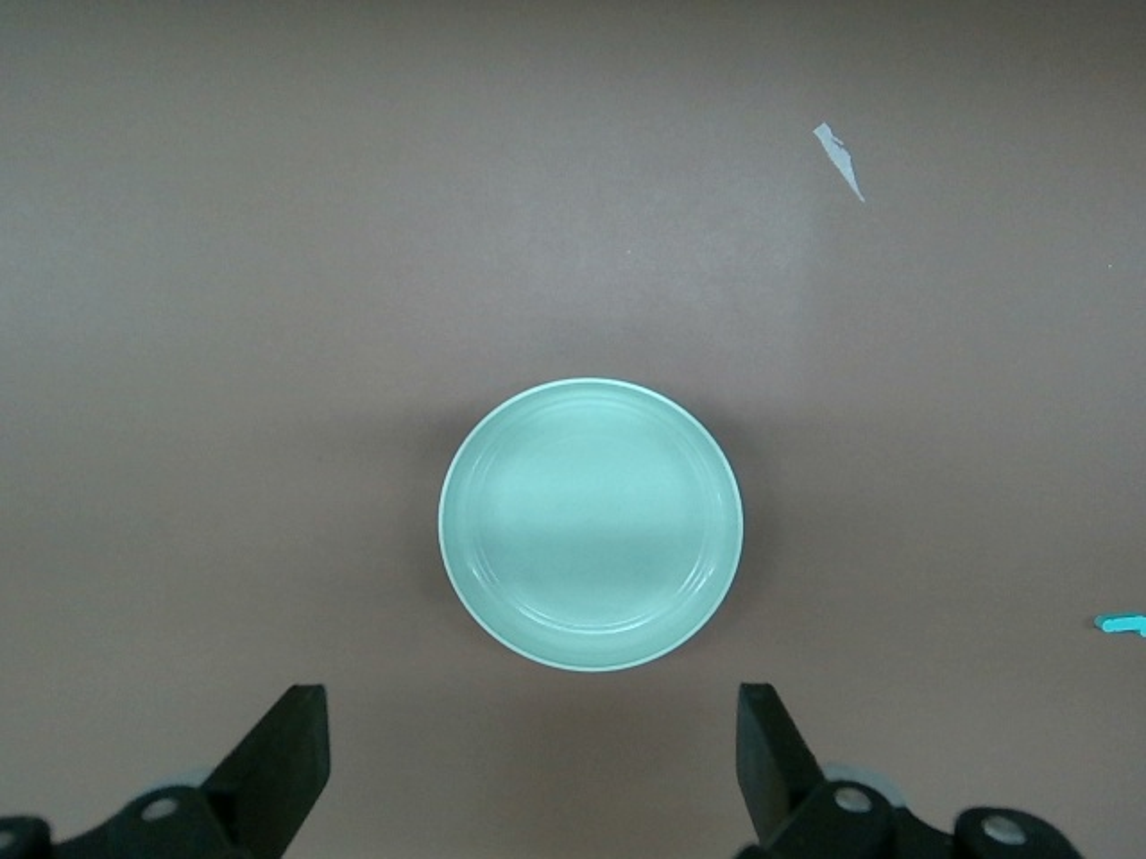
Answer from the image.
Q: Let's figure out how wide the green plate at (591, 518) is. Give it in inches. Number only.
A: 7.8
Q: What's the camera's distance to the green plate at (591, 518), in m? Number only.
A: 0.476
